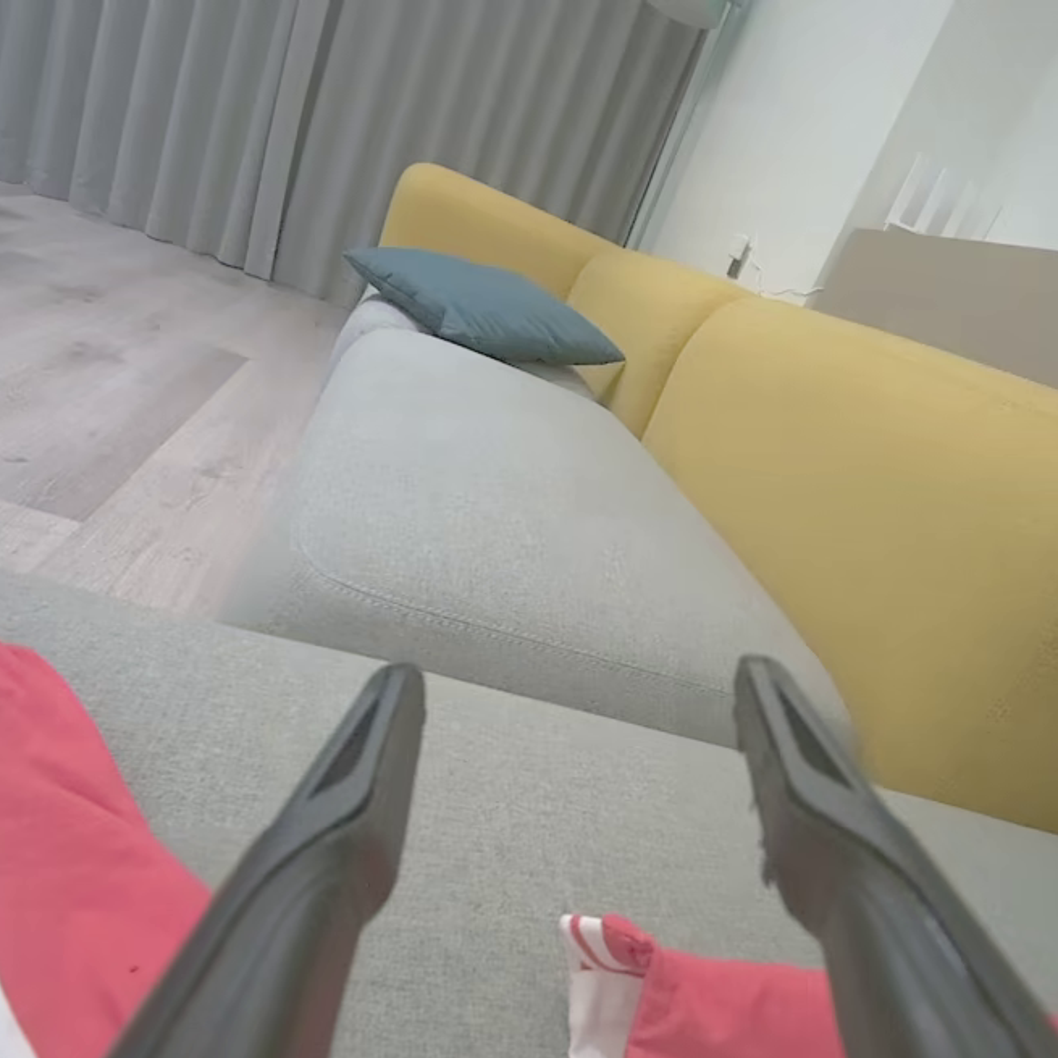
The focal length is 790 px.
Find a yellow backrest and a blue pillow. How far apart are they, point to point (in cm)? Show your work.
Yellow backrest: at (1050, 583), depth: about 65.7 cm
Blue pillow: at (477, 304), depth: about 159.3 cm
Difference in the image plane: about 84.7 cm
Depth difference = 159.3 - 65.7 = 93.6 cm
Distance = sqrt(difference in the image plane^2 + depth difference^2) = sqrt(84.7^2 + 93.6^2) = 126.2 cm
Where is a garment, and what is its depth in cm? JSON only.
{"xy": [706, 1052], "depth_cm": 23.2}
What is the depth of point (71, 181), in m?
3.04
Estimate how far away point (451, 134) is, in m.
3.24
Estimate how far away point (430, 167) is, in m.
2.71
